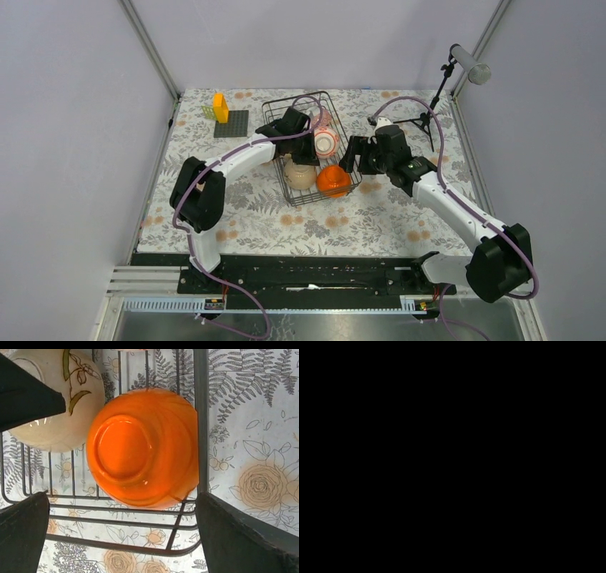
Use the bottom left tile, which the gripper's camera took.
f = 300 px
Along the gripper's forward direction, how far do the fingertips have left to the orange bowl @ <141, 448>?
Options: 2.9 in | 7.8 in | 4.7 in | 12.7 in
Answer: 2.9 in
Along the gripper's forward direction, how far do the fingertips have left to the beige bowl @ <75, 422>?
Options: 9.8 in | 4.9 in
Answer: 4.9 in
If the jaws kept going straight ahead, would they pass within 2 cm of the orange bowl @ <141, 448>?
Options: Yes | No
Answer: No
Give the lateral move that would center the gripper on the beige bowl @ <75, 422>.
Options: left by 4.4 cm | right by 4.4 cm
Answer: left by 4.4 cm
